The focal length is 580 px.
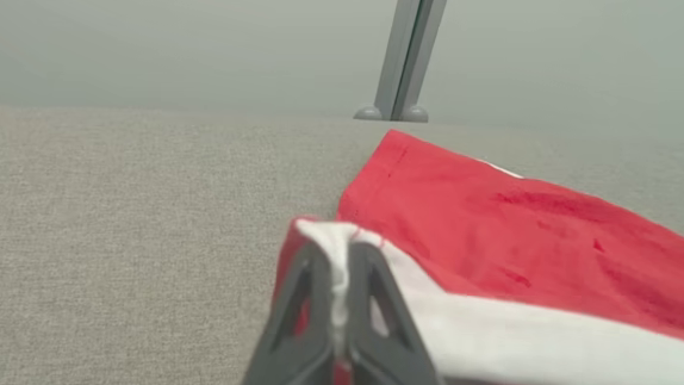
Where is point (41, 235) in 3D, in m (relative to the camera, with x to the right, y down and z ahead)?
(-0.157, 0.023, 0.307)

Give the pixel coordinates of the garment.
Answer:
(664,275)

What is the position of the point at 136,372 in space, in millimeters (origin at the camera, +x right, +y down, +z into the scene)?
(-87, 77, 247)

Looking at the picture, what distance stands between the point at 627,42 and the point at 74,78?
740mm

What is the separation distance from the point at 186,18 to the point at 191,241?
44.6 cm

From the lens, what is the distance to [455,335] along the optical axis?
11.3 centimetres

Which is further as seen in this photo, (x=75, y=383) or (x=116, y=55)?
(x=116, y=55)

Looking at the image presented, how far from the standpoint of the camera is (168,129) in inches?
17.30

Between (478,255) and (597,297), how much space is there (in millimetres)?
70

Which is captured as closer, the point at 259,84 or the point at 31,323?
the point at 31,323

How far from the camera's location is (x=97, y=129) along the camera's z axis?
0.423 m

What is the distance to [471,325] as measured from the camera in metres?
0.114

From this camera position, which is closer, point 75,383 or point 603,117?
point 75,383

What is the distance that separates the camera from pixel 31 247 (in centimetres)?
29.8

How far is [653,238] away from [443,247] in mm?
142

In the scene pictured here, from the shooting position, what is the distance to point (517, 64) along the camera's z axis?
2.710 feet

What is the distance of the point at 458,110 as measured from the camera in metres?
0.855

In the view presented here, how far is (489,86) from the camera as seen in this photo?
83.8 centimetres
